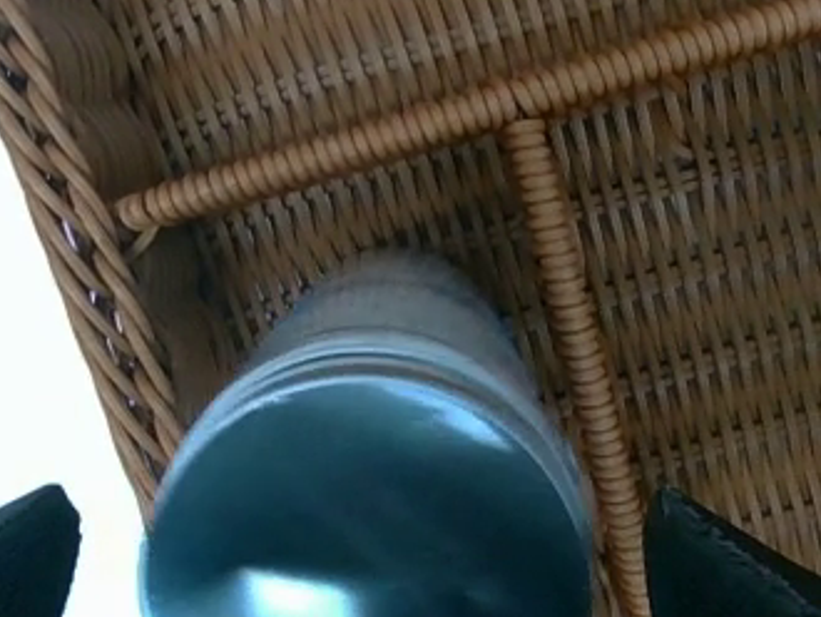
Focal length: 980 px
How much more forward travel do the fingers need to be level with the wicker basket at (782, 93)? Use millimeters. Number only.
133
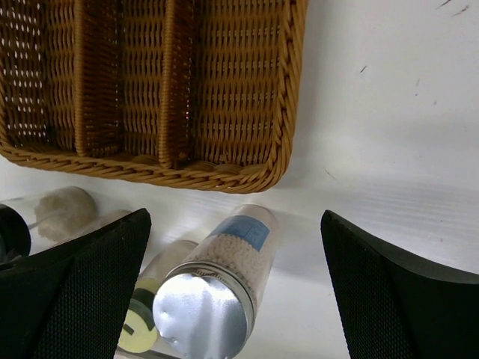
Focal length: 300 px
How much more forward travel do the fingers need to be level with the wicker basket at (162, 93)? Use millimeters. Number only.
123
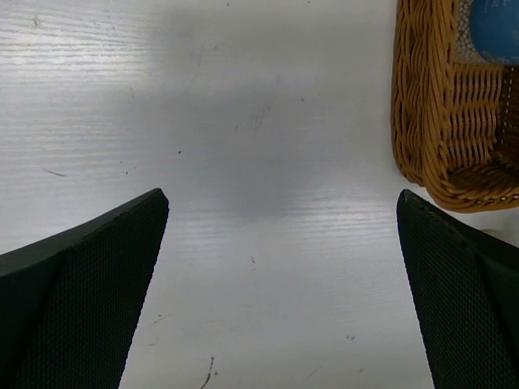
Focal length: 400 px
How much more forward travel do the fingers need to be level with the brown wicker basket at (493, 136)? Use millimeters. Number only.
139
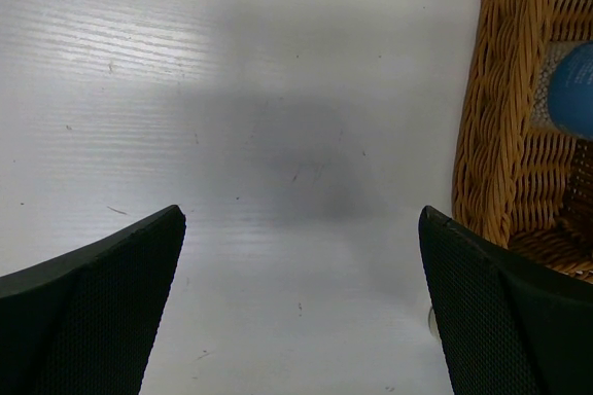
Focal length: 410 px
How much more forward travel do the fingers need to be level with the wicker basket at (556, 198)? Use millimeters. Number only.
102
